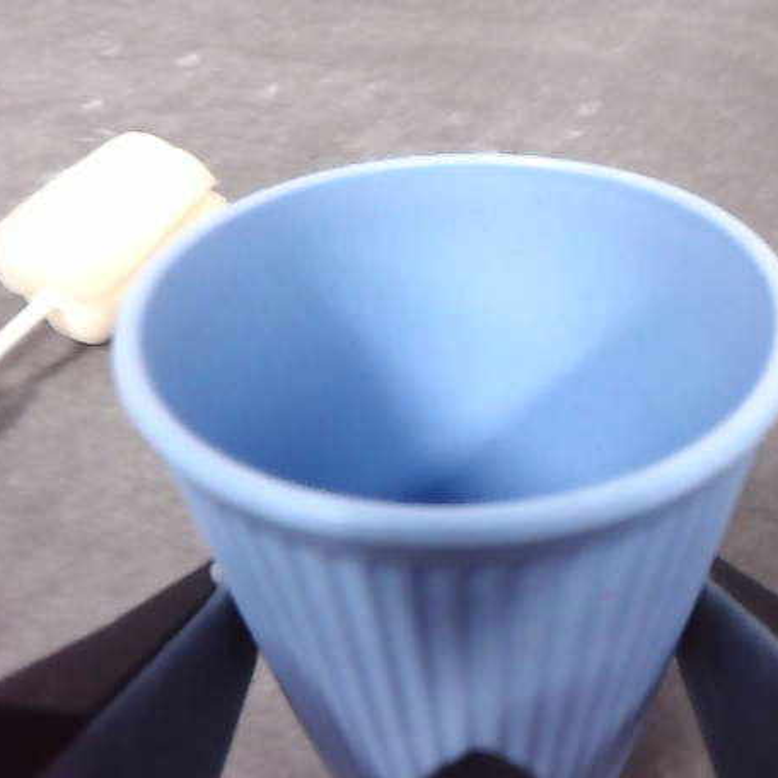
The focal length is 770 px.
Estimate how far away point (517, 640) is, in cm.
7.0
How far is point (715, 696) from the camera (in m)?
0.110
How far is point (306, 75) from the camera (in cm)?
45.3
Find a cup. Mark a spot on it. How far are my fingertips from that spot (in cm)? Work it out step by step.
Where the fingertips would meet: at (468, 555), depth: about 13.4 cm
Cup: at (456, 429), depth: about 13.8 cm
Ahead = object depth - fingertip depth = 13.8 - 13.4 = 0.4 cm
Right of the fingertips: about -0.2 cm
Down from the fingertips: about -2.2 cm
Straight-line distance = sqrt(ahead^2 + right^2 + down^2) = sqrt(0.4^2 + (-0.2)^2 + (-2.2)^2) = 2.2 cm
